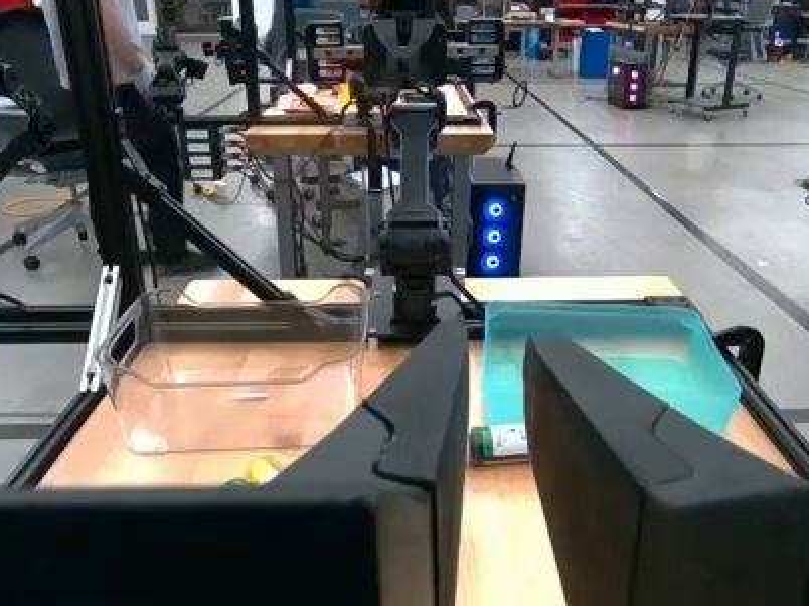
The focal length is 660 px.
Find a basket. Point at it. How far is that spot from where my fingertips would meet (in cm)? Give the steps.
Where the fingertips would meet: pixel (504, 351), depth ≈ 10.9 cm
Basket: pixel (198, 387), depth ≈ 61.6 cm
Ahead = object depth − fingertip depth = 61.6 − 10.9 = 50.7 cm
Right of the fingertips ≈ -24.0 cm
Down from the fingertips ≈ 12.0 cm
Total distance = √(ahead² + right² + down²) = √(50.7² + (-24.0)² + 12.0²) = 57.4 cm
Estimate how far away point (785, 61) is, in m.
6.175
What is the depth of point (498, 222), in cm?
279.8
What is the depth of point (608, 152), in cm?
511.0
